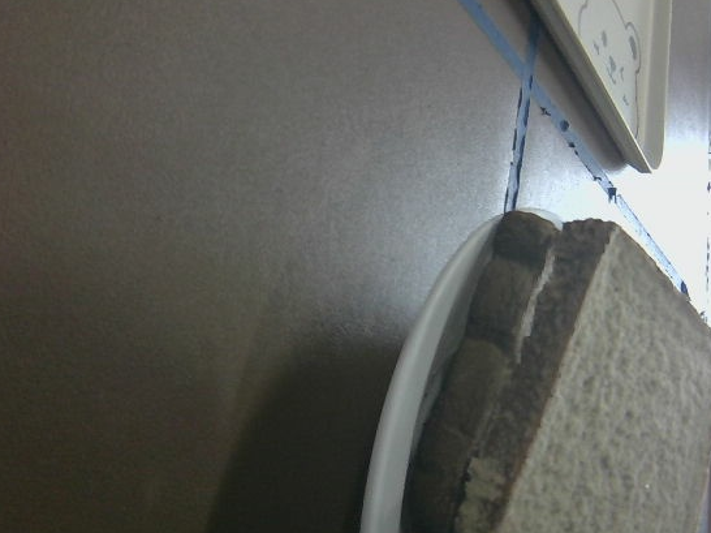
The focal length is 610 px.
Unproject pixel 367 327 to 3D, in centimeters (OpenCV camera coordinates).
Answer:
(0.4, 1.9, 18.5)

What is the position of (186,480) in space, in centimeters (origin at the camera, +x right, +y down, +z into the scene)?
(-3.7, 4.7, 13.5)

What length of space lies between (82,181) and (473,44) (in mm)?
176

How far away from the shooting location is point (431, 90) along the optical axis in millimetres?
218

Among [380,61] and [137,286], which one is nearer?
[137,286]

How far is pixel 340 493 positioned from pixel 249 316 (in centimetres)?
6.1

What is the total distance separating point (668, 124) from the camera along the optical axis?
0.497m

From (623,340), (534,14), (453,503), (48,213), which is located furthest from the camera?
(534,14)

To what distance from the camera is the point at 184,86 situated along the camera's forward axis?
0.454 feet

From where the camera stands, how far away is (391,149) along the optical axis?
0.649ft

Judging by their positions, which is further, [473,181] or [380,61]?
[473,181]

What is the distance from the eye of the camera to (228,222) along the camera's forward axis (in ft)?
0.481

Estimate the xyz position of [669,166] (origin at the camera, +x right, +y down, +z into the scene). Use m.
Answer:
(0.256, -0.082, 0.489)

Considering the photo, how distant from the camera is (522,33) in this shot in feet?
0.917

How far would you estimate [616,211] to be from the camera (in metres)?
0.377

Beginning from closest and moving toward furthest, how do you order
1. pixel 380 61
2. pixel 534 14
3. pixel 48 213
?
pixel 48 213
pixel 380 61
pixel 534 14

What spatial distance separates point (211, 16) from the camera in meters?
0.145

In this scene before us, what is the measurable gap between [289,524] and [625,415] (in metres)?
0.094

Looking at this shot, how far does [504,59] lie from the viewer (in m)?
0.264

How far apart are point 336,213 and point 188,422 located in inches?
2.82

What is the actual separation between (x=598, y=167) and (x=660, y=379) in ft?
0.670

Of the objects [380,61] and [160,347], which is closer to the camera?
[160,347]

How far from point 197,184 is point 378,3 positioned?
97 millimetres
